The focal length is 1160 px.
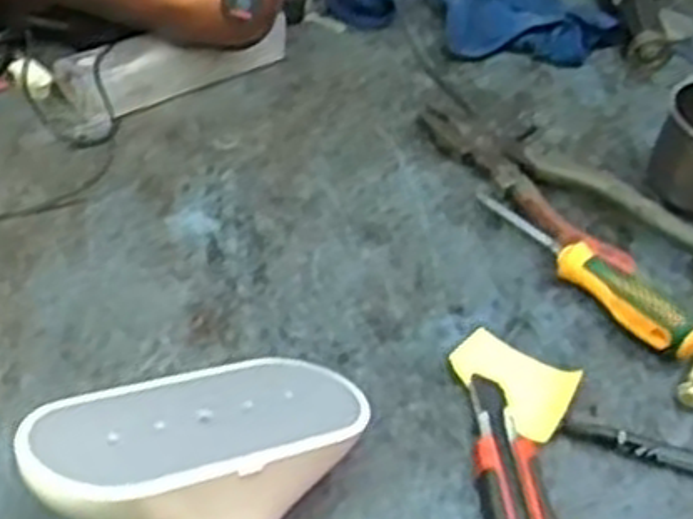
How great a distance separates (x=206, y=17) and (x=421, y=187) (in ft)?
0.559

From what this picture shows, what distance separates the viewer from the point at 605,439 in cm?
60.1

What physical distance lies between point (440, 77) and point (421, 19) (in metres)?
0.064

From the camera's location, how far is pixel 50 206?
67.1 cm

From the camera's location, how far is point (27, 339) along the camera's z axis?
603 mm

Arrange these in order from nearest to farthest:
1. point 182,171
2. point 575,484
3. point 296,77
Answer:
point 575,484, point 182,171, point 296,77

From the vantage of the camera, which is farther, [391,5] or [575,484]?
[391,5]

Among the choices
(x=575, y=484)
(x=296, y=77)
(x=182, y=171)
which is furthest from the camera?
(x=296, y=77)

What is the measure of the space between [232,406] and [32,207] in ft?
0.731

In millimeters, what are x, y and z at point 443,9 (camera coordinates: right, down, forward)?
(70, -184, 846)

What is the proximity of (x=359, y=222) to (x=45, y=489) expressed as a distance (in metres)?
0.293

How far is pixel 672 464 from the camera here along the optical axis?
1.972ft

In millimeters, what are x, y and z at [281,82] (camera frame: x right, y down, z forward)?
(-45, -121, 781)

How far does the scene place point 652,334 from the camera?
0.640 metres

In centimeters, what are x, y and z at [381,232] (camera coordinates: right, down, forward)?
(2.0, -1.6, 68.8)

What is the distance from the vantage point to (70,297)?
62.6 centimetres

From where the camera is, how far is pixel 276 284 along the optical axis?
652mm

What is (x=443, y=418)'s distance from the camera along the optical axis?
0.600 metres

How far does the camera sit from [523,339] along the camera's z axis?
0.648 metres

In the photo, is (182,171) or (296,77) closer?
(182,171)

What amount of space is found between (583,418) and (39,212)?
324mm

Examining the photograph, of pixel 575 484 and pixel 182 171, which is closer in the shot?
pixel 575 484

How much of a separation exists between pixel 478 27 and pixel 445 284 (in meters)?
0.252
